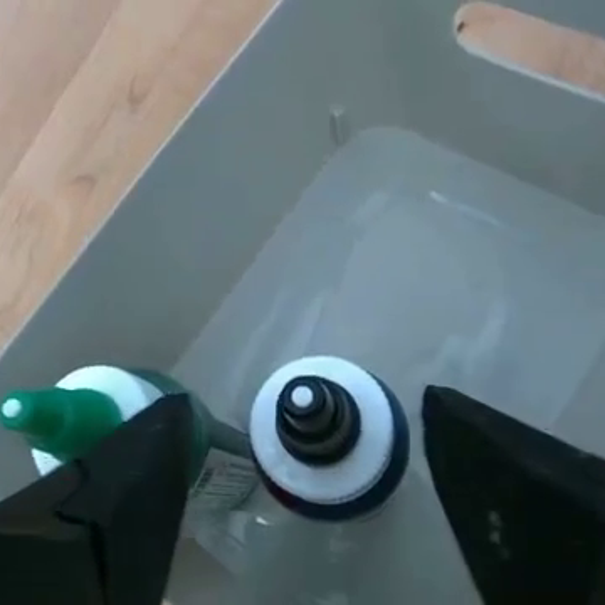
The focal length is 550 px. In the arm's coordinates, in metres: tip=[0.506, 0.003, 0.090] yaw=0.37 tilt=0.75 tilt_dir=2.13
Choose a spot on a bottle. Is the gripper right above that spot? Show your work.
Bottle: pixel (325, 432)
Going straight down, the gripper lands at: (303, 403)
Offset right in the picture ≈ 0.005 m
Offset up in the picture ≈ -0.007 m
Picture right, in the arm's axes = (cos(yaw), sin(yaw)) = (cos(0.37), sin(0.37)) = (0.932, 0.362)
Picture up, in the arm's axes = (-sin(yaw), cos(yaw)) = (-0.362, 0.932)
Move = offset right × picture right + offset up × picture up = 0.005 × (0.932, 0.362) + (-0.007) × (-0.362, 0.932) = (0.007, -0.005) m
Goal = tip + move = (0.506, 0.003) + (0.007, -0.005) = (0.513, -0.002) m
Length of the move = √(0.007² + (-0.005)²) = 0.009 m
Lined up (within 0.02 m)? 0.009 < 0.02, so yes
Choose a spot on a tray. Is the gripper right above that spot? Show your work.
Tray: pixel (214, 200)
Going straight down, the gripper lands at: (303, 403)
Offset right in the picture ≈ -0.030 m
Offset up in the picture ≈ 0.077 m
Picture right, in the arm's axes = (cos(yaw), sin(yaw)) = (cos(0.37), sin(0.37)) = (0.932, 0.362)
Picture up, in the arm's axes = (-sin(yaw), cos(yaw)) = (-0.362, 0.932)
Move = offset right × picture right + offset up × picture up = -0.030 × (0.932, 0.362) + 0.077 × (-0.362, 0.932) = (-0.056, 0.061) m
Goal = tip + move = (0.506, 0.003) + (-0.056, 0.061) = (0.450, 0.064) m
Length of the move = √((-0.056)² + 0.061²) = 0.083 m
Lined up (within 0.02 m)? 0.083 ≥ 0.02, so no
